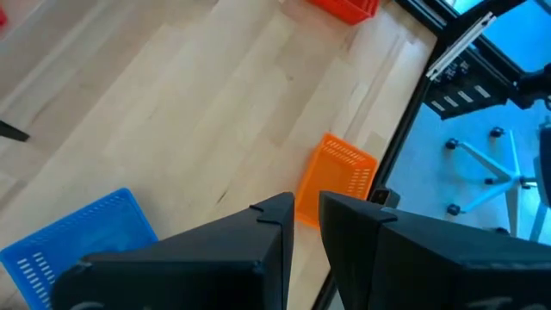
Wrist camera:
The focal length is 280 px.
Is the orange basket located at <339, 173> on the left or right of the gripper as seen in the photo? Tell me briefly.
Right, no doubt.
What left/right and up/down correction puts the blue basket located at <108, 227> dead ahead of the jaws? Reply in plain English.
25.6 centimetres to the left and 17.5 centimetres down, then it's aligned.
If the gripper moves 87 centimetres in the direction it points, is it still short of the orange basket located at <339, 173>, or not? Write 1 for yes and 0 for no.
0
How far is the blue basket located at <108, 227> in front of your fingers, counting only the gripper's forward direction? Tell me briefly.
Approximately 24.3 centimetres.
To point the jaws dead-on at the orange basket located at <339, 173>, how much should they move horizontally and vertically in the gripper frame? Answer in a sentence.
The in-plane displacement from the gripper axis to the orange basket located at <339, 173> amounts to 10.6 centimetres to the right and 15.4 centimetres down.
